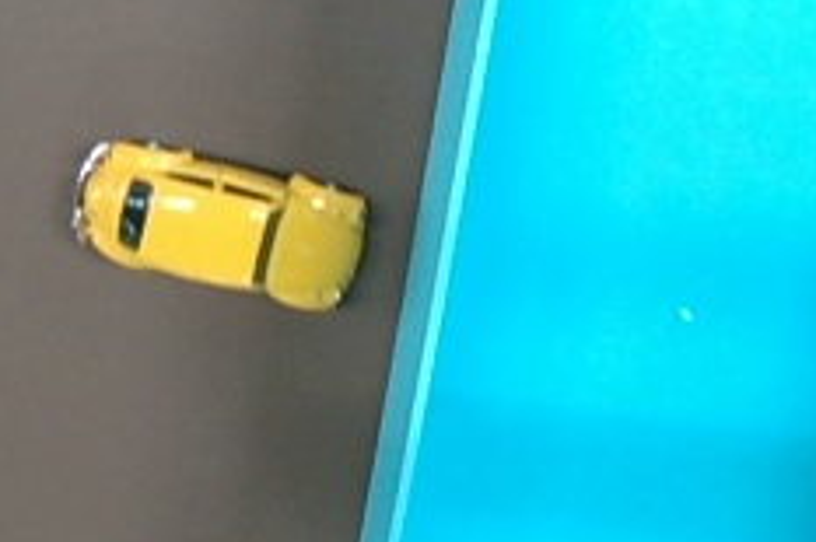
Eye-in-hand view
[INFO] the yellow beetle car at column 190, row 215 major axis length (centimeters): 10.7
